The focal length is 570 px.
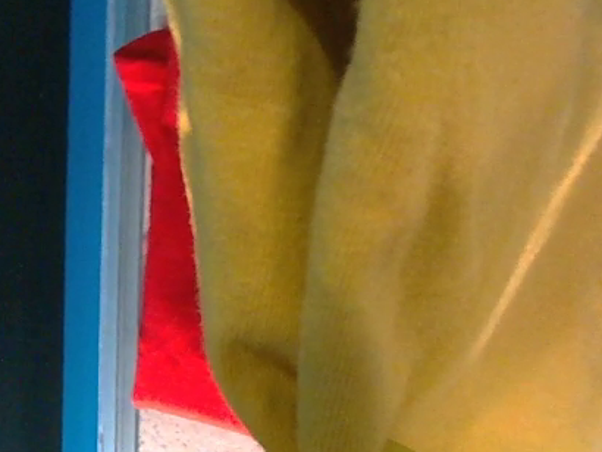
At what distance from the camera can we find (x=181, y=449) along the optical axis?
35.3 centimetres

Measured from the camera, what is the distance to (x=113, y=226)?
38.8 centimetres

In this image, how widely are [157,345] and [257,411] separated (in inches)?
9.67

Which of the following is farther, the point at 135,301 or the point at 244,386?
the point at 135,301

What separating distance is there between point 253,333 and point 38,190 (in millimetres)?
341

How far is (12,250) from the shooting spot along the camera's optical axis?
361 mm

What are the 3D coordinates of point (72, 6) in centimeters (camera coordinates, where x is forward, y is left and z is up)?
(40.9, 15.5, 14.9)

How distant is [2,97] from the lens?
35.5cm

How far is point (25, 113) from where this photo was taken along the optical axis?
372 mm

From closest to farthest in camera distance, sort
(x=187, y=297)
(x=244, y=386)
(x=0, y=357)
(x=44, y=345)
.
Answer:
(x=244, y=386) < (x=187, y=297) < (x=0, y=357) < (x=44, y=345)

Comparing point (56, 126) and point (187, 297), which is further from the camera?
point (56, 126)

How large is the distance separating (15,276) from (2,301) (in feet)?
0.058

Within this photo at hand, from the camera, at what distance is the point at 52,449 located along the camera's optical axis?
1.270ft

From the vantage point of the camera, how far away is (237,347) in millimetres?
84

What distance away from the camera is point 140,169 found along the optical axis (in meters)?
0.383

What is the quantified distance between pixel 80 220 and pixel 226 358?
13.60 inches

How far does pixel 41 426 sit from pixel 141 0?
28.8 centimetres

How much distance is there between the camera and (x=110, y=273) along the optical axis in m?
0.386

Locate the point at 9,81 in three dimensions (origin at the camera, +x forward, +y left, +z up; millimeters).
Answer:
(361, 176, 87)

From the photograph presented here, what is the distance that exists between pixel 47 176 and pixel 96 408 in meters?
0.158

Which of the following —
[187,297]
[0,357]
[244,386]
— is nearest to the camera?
[244,386]

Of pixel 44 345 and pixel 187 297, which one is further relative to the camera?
pixel 44 345

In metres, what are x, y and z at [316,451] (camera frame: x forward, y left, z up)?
(0.072, -0.002, -0.029)
